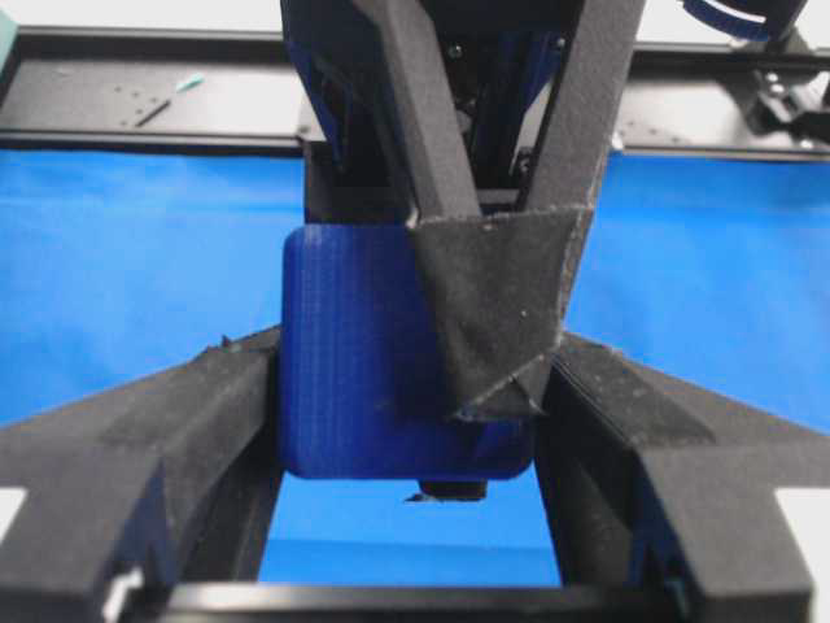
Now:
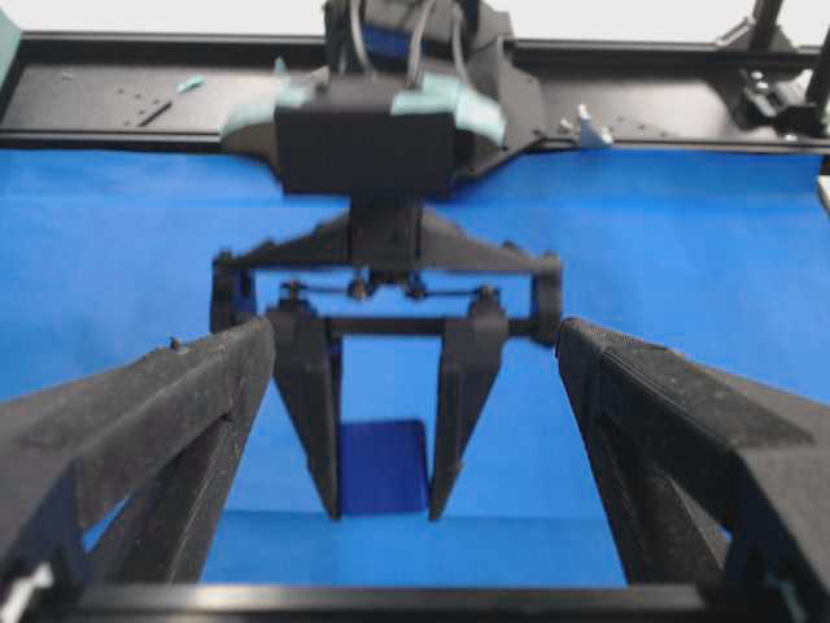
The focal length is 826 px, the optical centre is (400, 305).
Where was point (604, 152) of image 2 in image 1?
[615, 159]
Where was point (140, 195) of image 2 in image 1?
[138, 199]
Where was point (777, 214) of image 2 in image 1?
[792, 225]
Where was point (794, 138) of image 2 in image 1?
[810, 144]
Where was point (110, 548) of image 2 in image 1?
on the gripper
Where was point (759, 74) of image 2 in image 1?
[774, 77]
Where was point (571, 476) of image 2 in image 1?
hidden
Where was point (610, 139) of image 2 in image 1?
[620, 145]
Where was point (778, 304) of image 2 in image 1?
[793, 320]
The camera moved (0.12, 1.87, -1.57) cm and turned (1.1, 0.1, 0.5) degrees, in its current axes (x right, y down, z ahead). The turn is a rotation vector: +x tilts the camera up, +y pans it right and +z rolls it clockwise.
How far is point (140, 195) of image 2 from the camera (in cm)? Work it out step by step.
Same point in image 1: (138, 199)
Lens distortion: small
Corrected for the turn = (138, 199) rotated by (-1.1, -0.1, -0.5) degrees = (136, 217)
Disparity in y = 217 - 195 = 22 px
Pixels from centre = 217 - 305 = -88 px
Depth = (focal length · move down - pixels from centre · move ahead) / disparity = (826 · 1.87 - (-88) · (-1.57)) / 22 = (1544.62 - 138.16) / 22 = 1406.46 / 22 = 63.9 cm
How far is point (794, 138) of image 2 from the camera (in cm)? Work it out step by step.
Same point in image 1: (810, 144)
Lens distortion: small
Corrected for the turn = (810, 144) rotated by (-1.1, -0.1, -0.5) degrees = (805, 157)
Disparity in y = 157 - 138 = 19 px
Pixels from centre = 157 - 305 = -148 px
Depth = (focal length · move down - pixels from centre · move ahead) / disparity = (826 · 1.87 - (-148) · (-1.57)) / 19 = (1544.62 - 232.36) / 19 = 1312.26 / 19 = 69.1 cm
